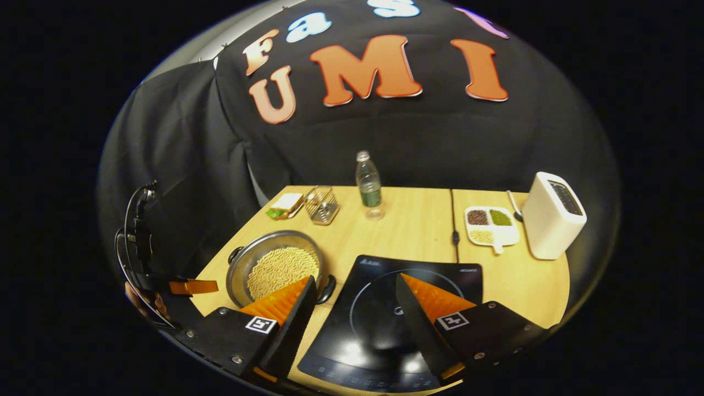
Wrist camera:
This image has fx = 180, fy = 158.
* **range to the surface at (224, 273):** 40.3 cm.
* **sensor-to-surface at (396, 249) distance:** 40.7 cm.
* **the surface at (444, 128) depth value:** 48.8 cm.
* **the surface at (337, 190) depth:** 70.0 cm.
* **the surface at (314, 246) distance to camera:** 37.6 cm.
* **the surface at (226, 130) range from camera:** 69.1 cm.
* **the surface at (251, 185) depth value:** 93.8 cm.
